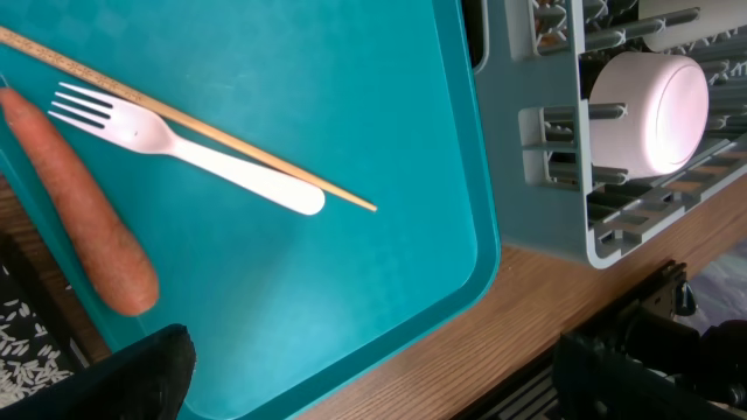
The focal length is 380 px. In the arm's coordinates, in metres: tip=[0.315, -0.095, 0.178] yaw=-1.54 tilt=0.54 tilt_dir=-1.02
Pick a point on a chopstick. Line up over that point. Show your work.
Chopstick: pixel (19, 42)
Where the gripper would land: (247, 213)
Offset right in the image: about -0.104 m
Offset up in the image: about 0.096 m
Image right, in the arm's axes = (cos(yaw), sin(yaw)) = (cos(-1.54), sin(-1.54)) = (0.031, -1.000)
Image up, in the arm's axes = (-sin(yaw), cos(yaw)) = (1.000, 0.031)
Move = offset right * image right + offset up * image up = -0.104 * (0.031, -1.000) + 0.096 * (1.000, 0.031) = (0.093, 0.107) m
New position = tip + move = (0.315, -0.095) + (0.093, 0.107) = (0.408, 0.012) m
Distance to move = sqrt(0.093^2 + 0.107^2) = 0.142 m
Already lined up (within 0.02 m)? 0.142 >= 0.02, so no
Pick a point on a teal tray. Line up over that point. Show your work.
Teal tray: pixel (330, 79)
Where the gripper would land: (247, 213)
Offset right in the image: about 0.062 m
Offset up in the image: about 0.091 m
Image right, in the arm's axes = (cos(yaw), sin(yaw)) = (cos(-1.54), sin(-1.54)) = (0.031, -1.000)
Image up, in the arm's axes = (-sin(yaw), cos(yaw)) = (1.000, 0.031)
Move = offset right * image right + offset up * image up = 0.062 * (0.031, -1.000) + 0.091 * (1.000, 0.031) = (0.093, -0.059) m
New position = tip + move = (0.315, -0.095) + (0.093, -0.059) = (0.408, -0.154) m
Distance to move = sqrt(0.093^2 + (-0.059)^2) = 0.110 m
Already lined up (within 0.02 m)? 0.110 >= 0.02, so no
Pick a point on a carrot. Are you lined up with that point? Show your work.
Carrot: pixel (118, 267)
Where the gripper would land: (247, 213)
Offset right in the image: about -0.073 m
Offset up in the image: about -0.019 m
Image right, in the arm's axes = (cos(yaw), sin(yaw)) = (cos(-1.54), sin(-1.54)) = (0.031, -1.000)
Image up, in the arm's axes = (-sin(yaw), cos(yaw)) = (1.000, 0.031)
Move = offset right * image right + offset up * image up = -0.073 * (0.031, -1.000) + (-0.019) * (1.000, 0.031) = (-0.021, 0.072) m
New position = tip + move = (0.315, -0.095) + (-0.021, 0.072) = (0.294, -0.023) m
Distance to move = sqrt((-0.021)^2 + 0.072^2) = 0.075 m
Lined up (within 0.02 m)? 0.075 >= 0.02, so no
